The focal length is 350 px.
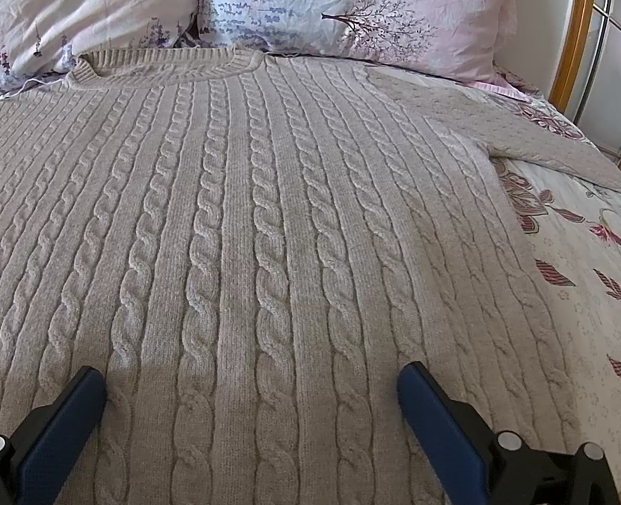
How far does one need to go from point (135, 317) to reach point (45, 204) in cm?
10.4

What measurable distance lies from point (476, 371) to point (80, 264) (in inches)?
6.55

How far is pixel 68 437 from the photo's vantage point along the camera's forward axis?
0.066m

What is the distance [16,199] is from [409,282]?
220 millimetres

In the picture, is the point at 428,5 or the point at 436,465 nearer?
the point at 436,465

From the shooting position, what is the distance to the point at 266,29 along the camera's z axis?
0.350 m

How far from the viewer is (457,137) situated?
24.5 centimetres

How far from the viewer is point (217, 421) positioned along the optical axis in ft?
0.313

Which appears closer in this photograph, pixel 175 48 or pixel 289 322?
pixel 289 322

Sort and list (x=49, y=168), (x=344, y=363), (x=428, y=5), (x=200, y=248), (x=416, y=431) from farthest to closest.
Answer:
(x=428, y=5) → (x=49, y=168) → (x=200, y=248) → (x=344, y=363) → (x=416, y=431)

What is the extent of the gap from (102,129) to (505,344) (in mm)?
287

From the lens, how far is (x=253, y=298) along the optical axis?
12.8 centimetres

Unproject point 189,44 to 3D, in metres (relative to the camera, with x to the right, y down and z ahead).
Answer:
(-0.135, -0.254, 0.352)

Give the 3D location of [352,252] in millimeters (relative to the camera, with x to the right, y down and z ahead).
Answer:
(18, 0, 149)

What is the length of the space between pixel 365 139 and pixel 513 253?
0.394 ft

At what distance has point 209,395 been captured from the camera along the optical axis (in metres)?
0.100

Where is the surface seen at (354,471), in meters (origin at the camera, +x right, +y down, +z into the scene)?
(0.016, 0.066, 0.091)

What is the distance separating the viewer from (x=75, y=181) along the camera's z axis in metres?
0.170

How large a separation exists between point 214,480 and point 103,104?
304 mm

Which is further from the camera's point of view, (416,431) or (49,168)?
(49,168)

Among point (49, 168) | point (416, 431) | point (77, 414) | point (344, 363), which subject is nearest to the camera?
point (77, 414)

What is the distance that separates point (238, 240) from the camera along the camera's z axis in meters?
0.146

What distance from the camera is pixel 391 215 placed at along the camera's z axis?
0.171 m
